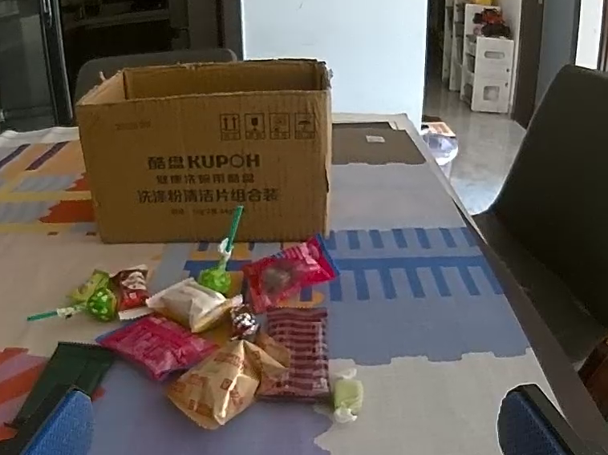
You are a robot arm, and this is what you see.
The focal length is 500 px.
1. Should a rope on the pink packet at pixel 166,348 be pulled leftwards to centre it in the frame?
No.
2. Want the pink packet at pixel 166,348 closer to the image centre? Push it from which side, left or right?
Left.
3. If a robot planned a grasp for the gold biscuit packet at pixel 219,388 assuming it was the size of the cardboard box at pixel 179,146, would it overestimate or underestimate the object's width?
Overestimate.
